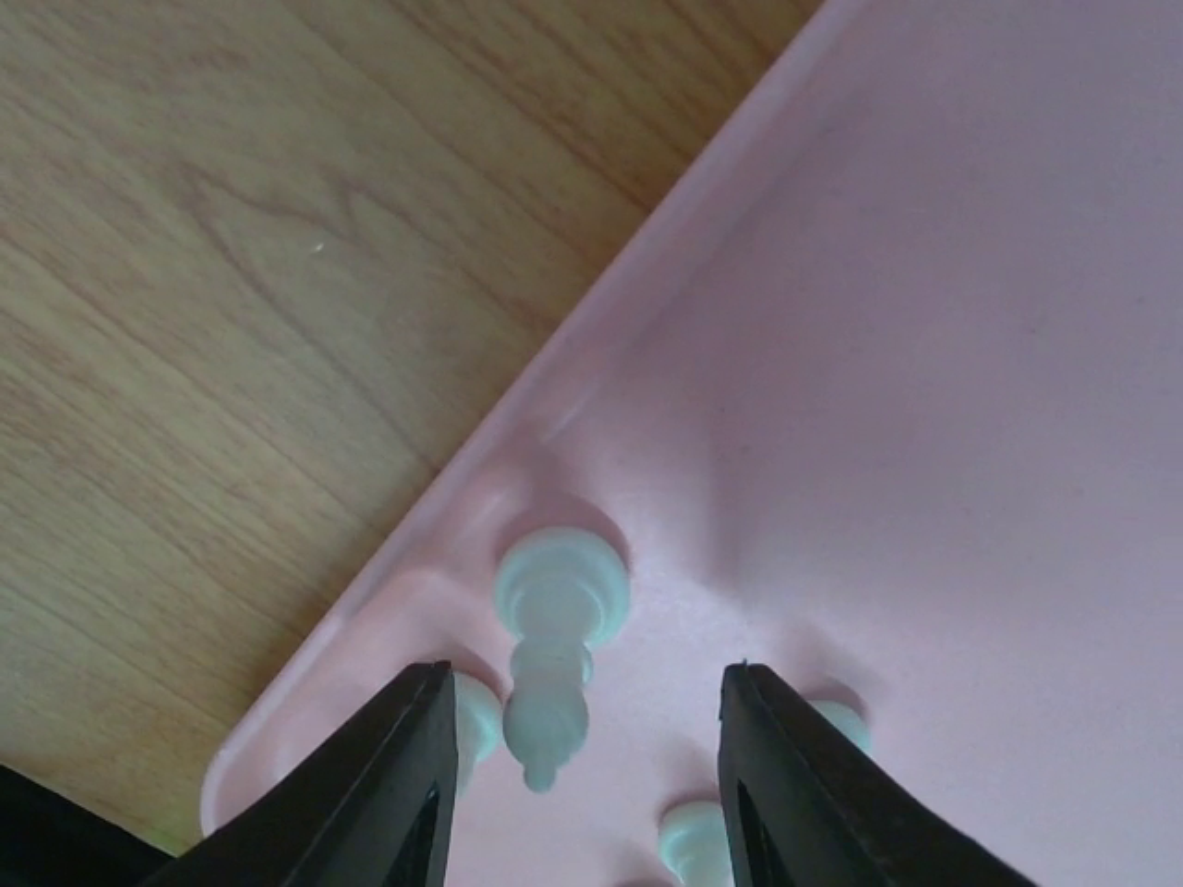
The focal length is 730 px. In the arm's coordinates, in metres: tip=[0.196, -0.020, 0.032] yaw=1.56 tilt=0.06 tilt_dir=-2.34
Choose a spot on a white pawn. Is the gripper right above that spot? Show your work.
White pawn: at (561, 595)
Where the gripper would land: (590, 707)
Gap right in the picture: about -0.004 m
Gap up in the picture: about 0.011 m
Picture right, in the arm's axes = (cos(yaw), sin(yaw)) = (cos(1.56), sin(1.56)) = (0.011, 1.000)
Picture up, in the arm's axes = (-sin(yaw), cos(yaw)) = (-1.000, 0.011)
Move = gap right * picture right + gap up * picture up = -0.004 * (0.011, 1.000) + 0.011 * (-1.000, 0.011) = (-0.011, -0.004) m
Goal = tip + move = (0.196, -0.020) + (-0.011, -0.004) = (0.185, -0.024) m
Length of the move = sqrt((-0.011)^2 + (-0.004)^2) = 0.012 m
Lined up (within 0.02 m)? 0.012 < 0.02, so yes
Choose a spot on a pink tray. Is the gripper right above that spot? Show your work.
Pink tray: at (860, 401)
Where the gripper would land: (590, 707)
Gap right in the picture: about 0.035 m
Gap up in the picture: about 0.037 m
Picture right, in the arm's axes = (cos(yaw), sin(yaw)) = (cos(1.56), sin(1.56)) = (0.011, 1.000)
Picture up, in the arm's axes = (-sin(yaw), cos(yaw)) = (-1.000, 0.011)
Move = gap right * picture right + gap up * picture up = 0.035 * (0.011, 1.000) + 0.037 * (-1.000, 0.011) = (-0.037, 0.035) m
Goal = tip + move = (0.196, -0.020) + (-0.037, 0.035) = (0.159, 0.015) m
Length of the move = sqrt((-0.037)^2 + 0.035^2) = 0.051 m
Lined up (within 0.02 m)? 0.051 >= 0.02, so no
